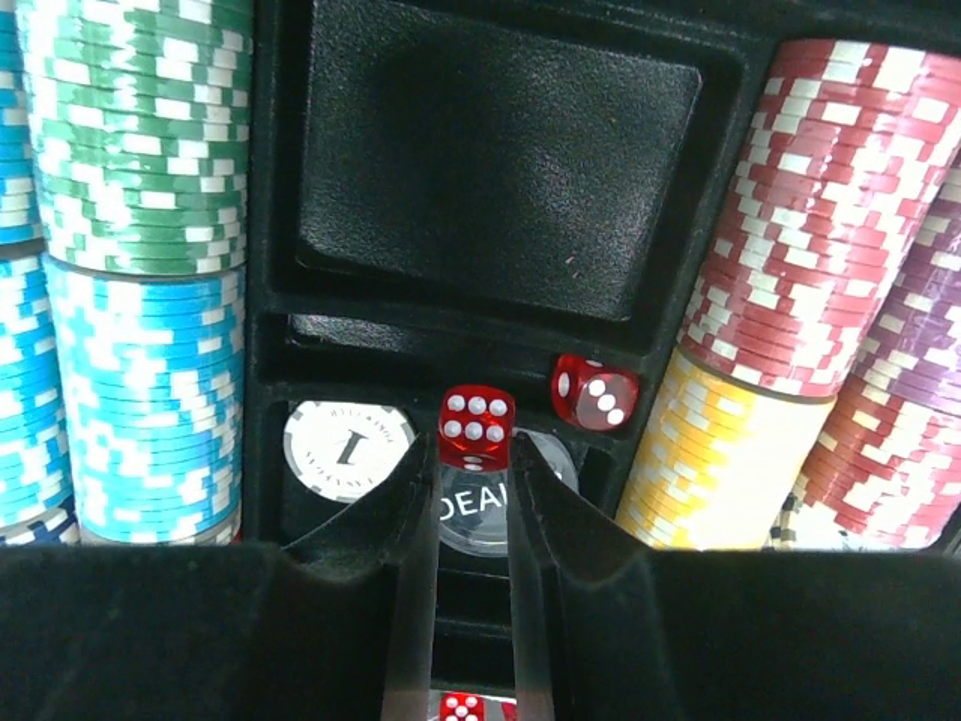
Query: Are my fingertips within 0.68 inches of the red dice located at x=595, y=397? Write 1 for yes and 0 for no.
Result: 0
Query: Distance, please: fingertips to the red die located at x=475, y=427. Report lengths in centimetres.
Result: 1.4 centimetres away.
